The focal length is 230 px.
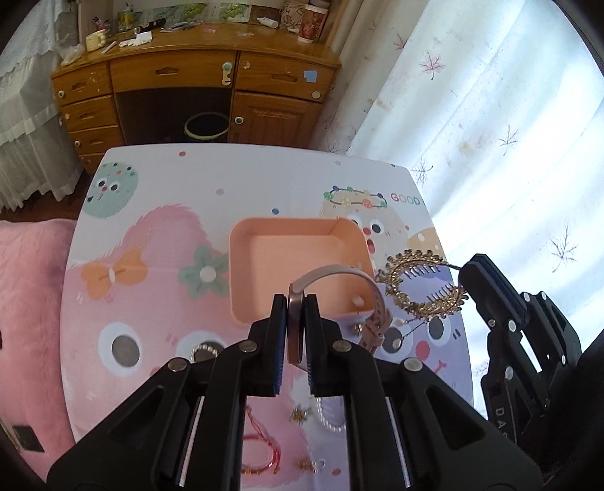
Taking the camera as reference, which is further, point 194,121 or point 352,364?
point 194,121

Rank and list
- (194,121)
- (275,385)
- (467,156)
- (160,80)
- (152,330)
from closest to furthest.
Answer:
(275,385) → (152,330) → (467,156) → (160,80) → (194,121)

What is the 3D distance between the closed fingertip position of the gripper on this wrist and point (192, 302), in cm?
18.1

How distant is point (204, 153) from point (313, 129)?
2.081ft

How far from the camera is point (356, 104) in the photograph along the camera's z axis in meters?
0.560

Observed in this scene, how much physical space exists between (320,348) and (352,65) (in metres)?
0.791

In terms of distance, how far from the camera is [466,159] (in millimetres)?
324

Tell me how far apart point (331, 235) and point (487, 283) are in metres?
0.254

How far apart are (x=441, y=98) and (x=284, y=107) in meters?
0.570

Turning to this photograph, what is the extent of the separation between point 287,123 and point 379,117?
0.459 m

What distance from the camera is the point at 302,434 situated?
206 millimetres

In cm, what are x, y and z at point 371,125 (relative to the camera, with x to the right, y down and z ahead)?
(18.4, -27.5, 50.4)

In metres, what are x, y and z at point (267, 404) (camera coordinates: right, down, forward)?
(-0.034, 0.195, 0.218)

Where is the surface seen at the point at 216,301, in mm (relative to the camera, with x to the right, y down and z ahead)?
(-98, 78, 263)

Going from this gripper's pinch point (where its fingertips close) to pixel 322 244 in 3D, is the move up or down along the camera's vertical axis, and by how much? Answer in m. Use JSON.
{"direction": "up", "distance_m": 0.024}

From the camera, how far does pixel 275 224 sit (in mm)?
297

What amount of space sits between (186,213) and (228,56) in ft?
1.976

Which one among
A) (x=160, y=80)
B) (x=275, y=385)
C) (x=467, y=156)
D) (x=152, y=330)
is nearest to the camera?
(x=275, y=385)

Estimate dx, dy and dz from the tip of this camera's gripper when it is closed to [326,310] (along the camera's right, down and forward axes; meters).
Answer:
(0.038, 0.057, 0.150)

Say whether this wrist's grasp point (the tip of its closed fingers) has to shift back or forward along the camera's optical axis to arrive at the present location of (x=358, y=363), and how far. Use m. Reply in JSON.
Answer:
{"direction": "back", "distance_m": 0.067}

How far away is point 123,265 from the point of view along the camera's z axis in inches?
9.63

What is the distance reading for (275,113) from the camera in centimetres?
78.9

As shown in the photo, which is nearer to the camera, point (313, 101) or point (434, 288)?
point (434, 288)

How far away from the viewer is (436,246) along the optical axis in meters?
0.408

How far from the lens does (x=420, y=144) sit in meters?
0.462

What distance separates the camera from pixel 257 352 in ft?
0.232
